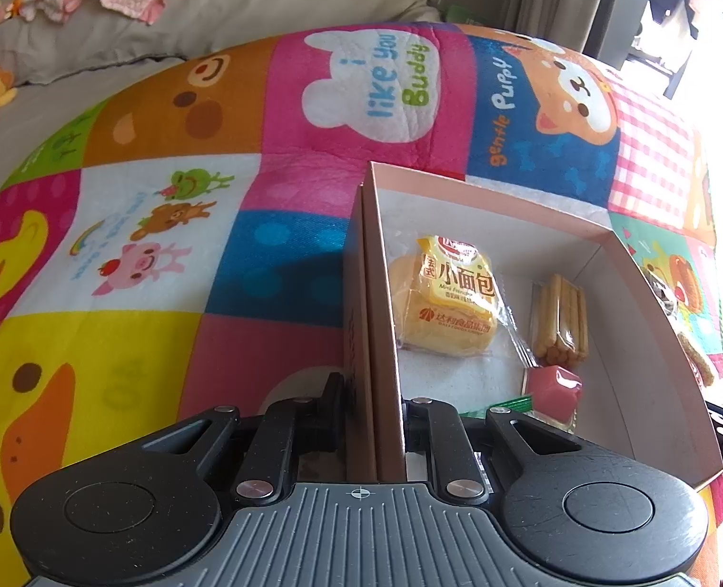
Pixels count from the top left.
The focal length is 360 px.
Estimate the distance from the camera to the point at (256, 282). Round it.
20 centimetres.
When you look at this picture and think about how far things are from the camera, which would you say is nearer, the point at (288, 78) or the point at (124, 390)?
The point at (124, 390).
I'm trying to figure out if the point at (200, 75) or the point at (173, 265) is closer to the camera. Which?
The point at (173, 265).
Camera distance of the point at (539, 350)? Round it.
20 centimetres.
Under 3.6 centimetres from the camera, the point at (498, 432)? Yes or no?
No.
